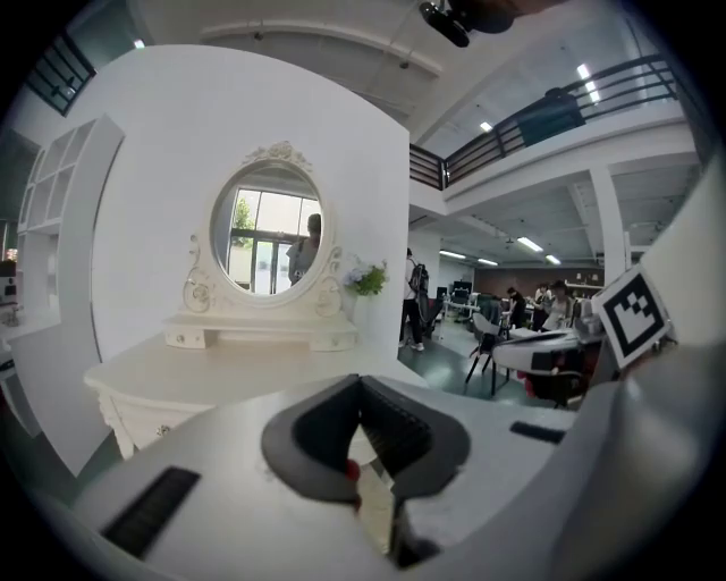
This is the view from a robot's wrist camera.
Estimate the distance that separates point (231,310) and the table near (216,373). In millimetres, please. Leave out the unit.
287
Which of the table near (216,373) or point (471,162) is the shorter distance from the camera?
table near (216,373)
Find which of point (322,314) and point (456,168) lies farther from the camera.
point (456,168)
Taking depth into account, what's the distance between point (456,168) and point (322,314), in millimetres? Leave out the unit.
3664
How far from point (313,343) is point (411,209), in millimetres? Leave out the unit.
2945
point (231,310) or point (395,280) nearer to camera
point (231,310)
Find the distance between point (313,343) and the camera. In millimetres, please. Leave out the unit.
596
